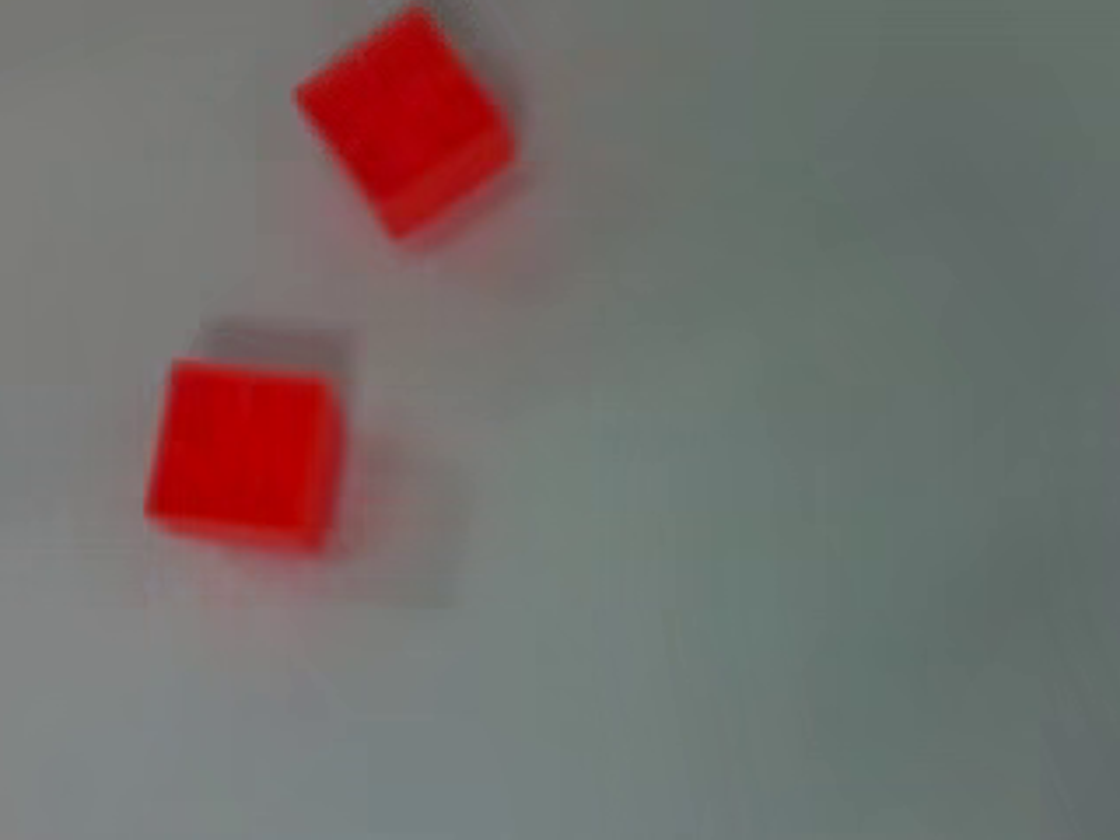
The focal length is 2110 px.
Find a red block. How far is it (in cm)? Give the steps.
Pixel: (400, 113)
Endpoints: (355, 45), (463, 197)
Size in pixels = √((463 − 355)² + (197 − 45)²) = 186 px
Physical size ≈ 1.8 cm
Depth = focal length × physical size / size in pixels = 2110 × 1.8 / 186 = 20.4 cm
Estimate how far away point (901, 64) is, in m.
0.22
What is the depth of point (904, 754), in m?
0.21
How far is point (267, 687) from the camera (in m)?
0.21
